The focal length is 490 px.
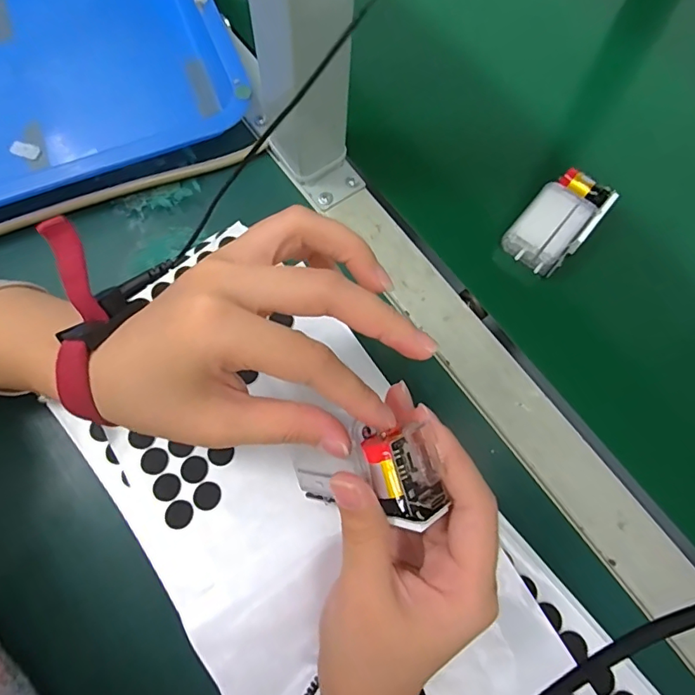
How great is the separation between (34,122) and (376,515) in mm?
396

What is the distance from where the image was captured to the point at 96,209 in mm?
346

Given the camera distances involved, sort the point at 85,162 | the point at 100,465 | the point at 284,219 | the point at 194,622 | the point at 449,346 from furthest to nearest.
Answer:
the point at 85,162
the point at 449,346
the point at 100,465
the point at 194,622
the point at 284,219

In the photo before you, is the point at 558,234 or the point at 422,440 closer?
the point at 422,440

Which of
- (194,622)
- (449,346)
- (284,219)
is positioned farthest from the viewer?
(449,346)

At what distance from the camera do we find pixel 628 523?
29.3cm

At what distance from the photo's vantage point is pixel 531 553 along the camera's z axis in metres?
0.267

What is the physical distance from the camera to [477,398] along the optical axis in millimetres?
312

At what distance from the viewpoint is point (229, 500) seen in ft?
0.870

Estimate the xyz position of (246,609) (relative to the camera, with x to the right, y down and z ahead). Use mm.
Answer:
(-50, 130, 245)

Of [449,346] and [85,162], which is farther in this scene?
[85,162]

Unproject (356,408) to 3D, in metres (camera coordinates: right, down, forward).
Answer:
(0.003, 0.022, 0.178)

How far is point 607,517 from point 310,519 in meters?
0.176

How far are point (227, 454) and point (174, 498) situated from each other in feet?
0.117

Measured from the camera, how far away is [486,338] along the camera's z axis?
321mm

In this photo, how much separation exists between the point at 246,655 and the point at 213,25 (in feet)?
1.402

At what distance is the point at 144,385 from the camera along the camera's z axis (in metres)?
0.183

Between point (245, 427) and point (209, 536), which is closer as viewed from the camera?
point (245, 427)

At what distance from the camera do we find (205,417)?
178 millimetres

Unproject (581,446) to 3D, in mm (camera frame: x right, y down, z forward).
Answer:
(143, 61, 304)

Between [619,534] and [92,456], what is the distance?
30.8 cm

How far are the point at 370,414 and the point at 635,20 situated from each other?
0.609 meters

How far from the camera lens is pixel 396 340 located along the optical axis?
0.174 m
